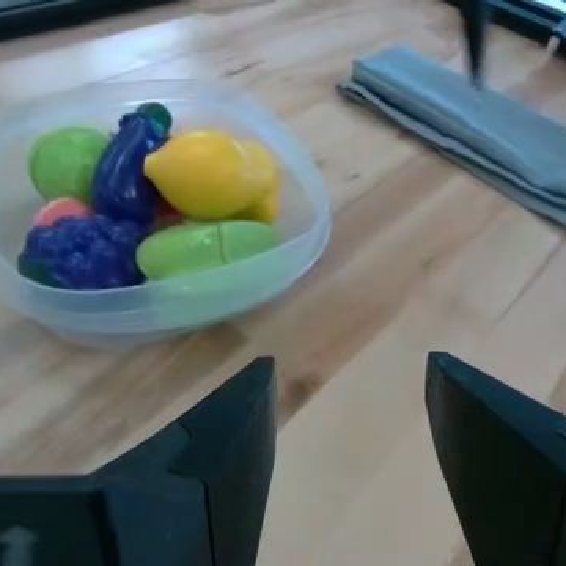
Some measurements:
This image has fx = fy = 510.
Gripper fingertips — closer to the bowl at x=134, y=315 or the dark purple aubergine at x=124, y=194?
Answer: the bowl
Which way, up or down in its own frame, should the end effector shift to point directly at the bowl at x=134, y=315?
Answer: down
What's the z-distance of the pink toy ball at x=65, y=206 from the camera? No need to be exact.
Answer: 250 millimeters
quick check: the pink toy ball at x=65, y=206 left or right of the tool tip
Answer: left
